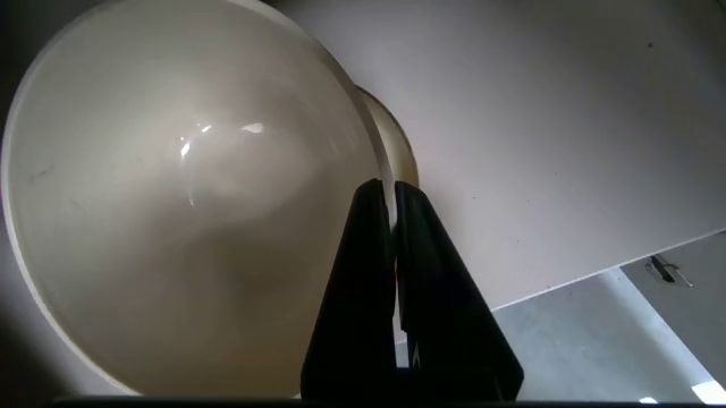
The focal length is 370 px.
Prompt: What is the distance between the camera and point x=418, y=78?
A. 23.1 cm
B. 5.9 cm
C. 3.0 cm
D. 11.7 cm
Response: A

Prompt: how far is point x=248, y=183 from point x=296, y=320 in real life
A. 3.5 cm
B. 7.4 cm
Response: B

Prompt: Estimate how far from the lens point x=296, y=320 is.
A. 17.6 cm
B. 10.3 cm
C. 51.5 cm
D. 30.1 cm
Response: A

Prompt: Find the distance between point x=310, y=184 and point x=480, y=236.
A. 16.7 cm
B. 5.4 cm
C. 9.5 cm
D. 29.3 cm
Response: C

